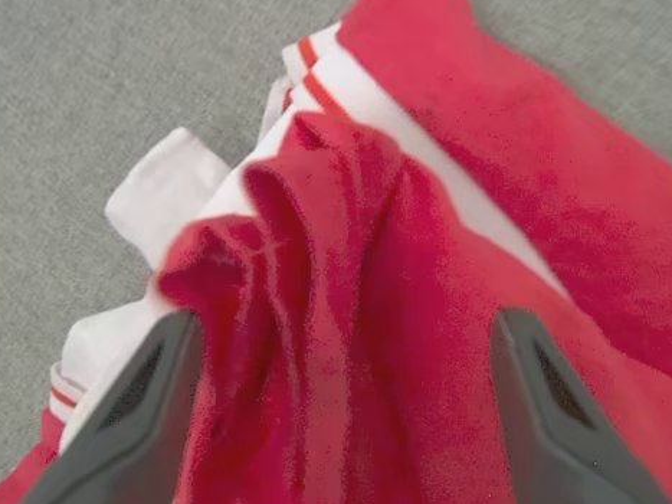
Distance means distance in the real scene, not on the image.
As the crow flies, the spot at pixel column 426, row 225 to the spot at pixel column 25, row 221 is 0.142 m.
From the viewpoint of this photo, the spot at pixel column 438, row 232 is 0.133 m away.
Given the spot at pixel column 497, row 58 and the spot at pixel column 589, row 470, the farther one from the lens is the spot at pixel column 497, row 58.
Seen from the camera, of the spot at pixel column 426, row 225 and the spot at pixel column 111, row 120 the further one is the spot at pixel column 111, row 120.
